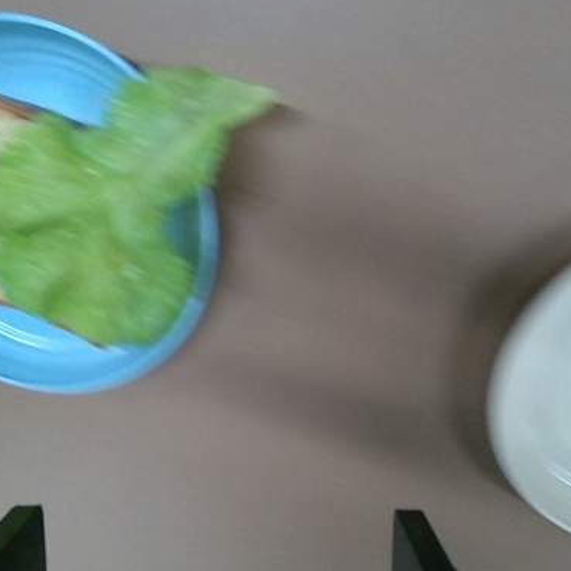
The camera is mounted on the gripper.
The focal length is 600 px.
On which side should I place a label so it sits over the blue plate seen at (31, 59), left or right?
left
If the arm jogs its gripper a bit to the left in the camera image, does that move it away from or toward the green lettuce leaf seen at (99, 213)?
toward
